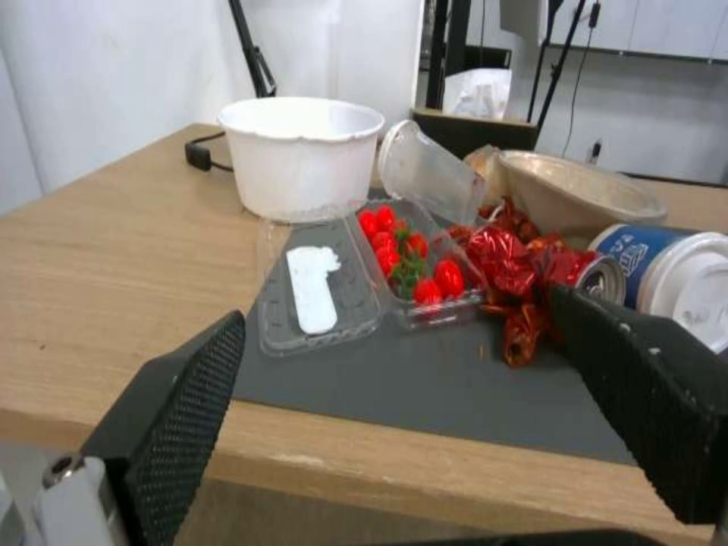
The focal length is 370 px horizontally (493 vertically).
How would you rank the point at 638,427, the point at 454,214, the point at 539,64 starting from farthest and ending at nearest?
the point at 539,64, the point at 454,214, the point at 638,427

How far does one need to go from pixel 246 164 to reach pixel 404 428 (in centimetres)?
31.4

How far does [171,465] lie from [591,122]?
3.24 meters

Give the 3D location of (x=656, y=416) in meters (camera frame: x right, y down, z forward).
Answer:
(0.062, 0.022, 0.078)

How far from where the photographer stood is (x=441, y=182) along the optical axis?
0.49m

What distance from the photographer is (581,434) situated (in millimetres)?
251

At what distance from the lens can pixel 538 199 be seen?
0.45m

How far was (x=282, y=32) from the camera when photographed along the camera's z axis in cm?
73.0

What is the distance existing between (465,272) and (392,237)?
0.08m

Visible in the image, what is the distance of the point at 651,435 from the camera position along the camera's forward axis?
8.0cm

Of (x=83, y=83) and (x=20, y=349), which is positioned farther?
(x=83, y=83)

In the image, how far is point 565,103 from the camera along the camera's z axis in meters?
2.66

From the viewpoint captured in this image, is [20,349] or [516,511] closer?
[516,511]

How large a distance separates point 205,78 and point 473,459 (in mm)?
794

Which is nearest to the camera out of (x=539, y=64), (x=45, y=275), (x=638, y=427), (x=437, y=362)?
(x=638, y=427)

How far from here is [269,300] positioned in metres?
0.33

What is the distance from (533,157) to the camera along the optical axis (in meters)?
0.54

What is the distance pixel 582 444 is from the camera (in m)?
0.24

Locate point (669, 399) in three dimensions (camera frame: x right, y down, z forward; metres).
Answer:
(0.061, 0.018, 0.074)

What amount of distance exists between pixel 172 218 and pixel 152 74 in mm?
482

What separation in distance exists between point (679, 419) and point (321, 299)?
28.4cm

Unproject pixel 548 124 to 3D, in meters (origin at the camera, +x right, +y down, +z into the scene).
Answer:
(1.345, -0.860, 2.719)

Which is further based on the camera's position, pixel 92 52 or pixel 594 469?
pixel 92 52
